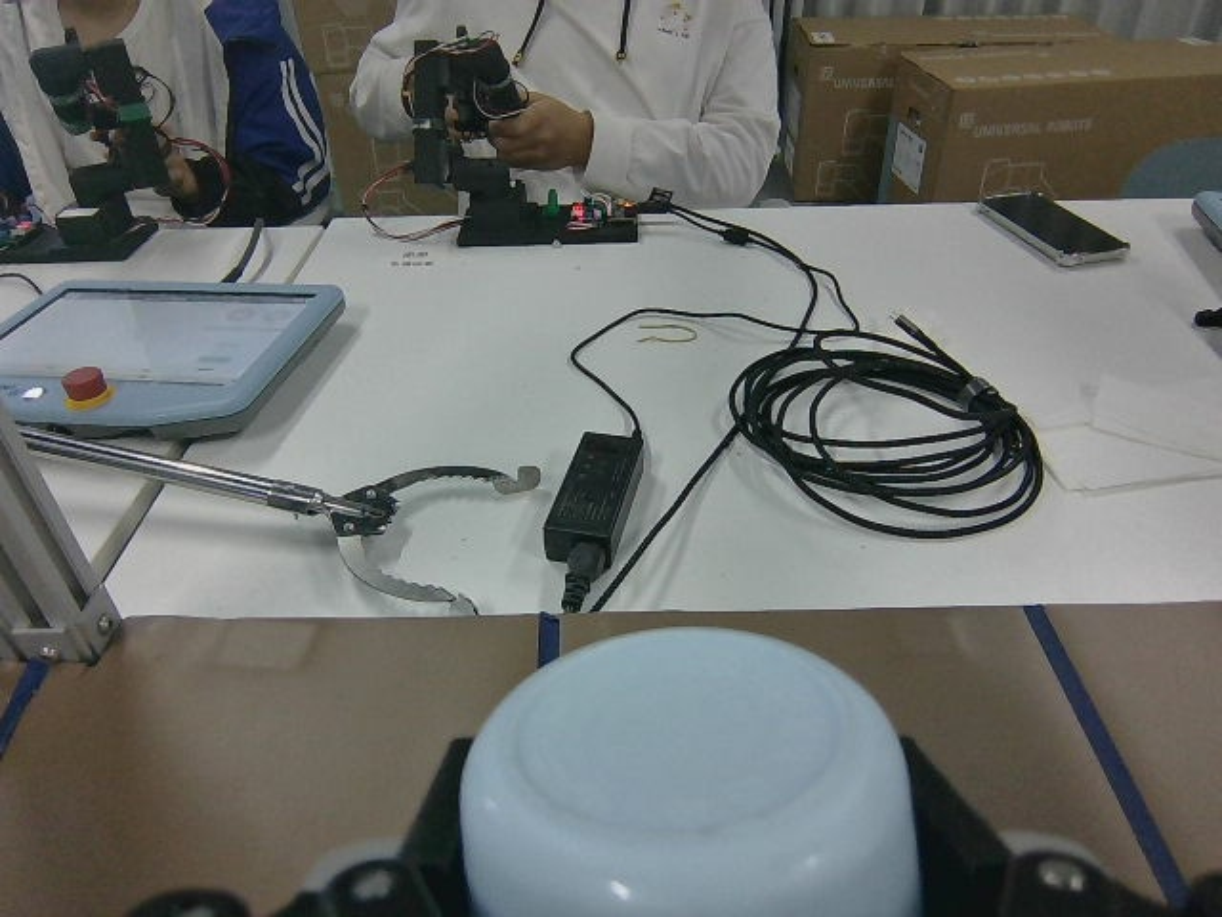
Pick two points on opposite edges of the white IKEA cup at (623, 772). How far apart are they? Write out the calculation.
Actual size ≈ 5.8 cm
Edges: (464, 772), (905, 772)
Size in pixels = 905 - 464 = 441 px
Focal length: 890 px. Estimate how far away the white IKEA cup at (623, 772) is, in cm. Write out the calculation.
Depth = focal length * actual size / size in pixels = 890 * 5.8 / 441 = 11.7 cm
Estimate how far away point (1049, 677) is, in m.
0.406
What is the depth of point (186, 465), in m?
0.606
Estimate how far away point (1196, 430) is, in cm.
66.8
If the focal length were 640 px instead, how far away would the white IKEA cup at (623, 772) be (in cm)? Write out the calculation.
Depth = focal length * actual size / size in pixels = 640 * 5.8 / 441 = 8.4 cm
